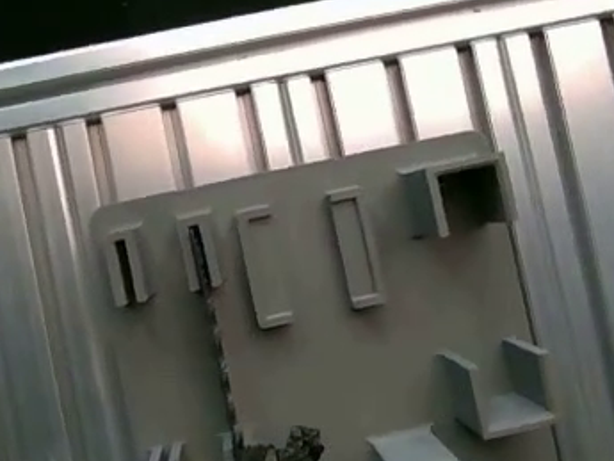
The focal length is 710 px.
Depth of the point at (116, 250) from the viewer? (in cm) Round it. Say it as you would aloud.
thirty-three centimetres
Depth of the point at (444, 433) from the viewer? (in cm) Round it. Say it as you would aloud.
thirty-seven centimetres
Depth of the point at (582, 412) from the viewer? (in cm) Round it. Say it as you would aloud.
thirty-nine centimetres
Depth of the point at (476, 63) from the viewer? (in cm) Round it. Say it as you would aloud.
thirty-eight centimetres
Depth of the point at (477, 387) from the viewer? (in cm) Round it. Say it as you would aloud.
thirty-four centimetres
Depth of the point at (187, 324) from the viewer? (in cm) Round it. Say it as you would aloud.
thirty-six centimetres
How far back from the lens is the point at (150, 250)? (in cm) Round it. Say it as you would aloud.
thirty-five centimetres
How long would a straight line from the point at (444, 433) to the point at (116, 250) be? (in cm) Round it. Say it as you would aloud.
nineteen centimetres
